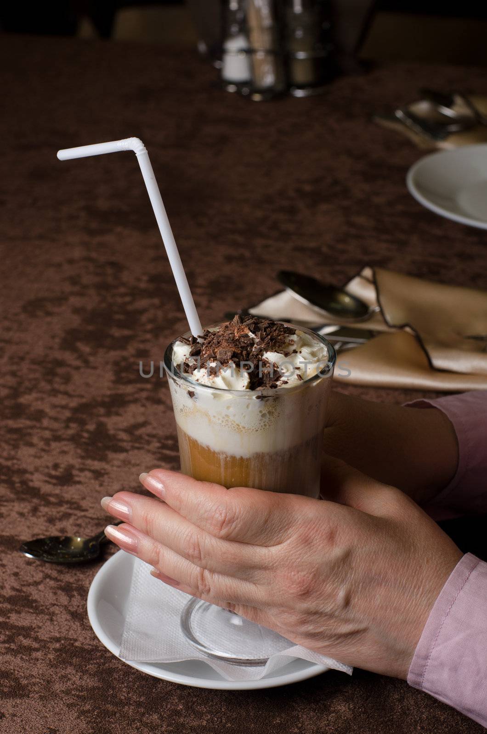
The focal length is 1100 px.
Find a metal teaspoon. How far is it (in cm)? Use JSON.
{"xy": [65, 547], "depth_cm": 57.4}
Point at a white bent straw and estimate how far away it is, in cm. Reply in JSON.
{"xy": [157, 213], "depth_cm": 53.4}
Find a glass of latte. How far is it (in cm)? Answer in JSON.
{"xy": [249, 439], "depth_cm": 51.6}
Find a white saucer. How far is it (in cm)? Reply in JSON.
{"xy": [182, 671], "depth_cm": 50.8}
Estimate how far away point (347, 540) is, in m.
0.49
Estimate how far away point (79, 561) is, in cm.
56.8
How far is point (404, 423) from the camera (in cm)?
61.8
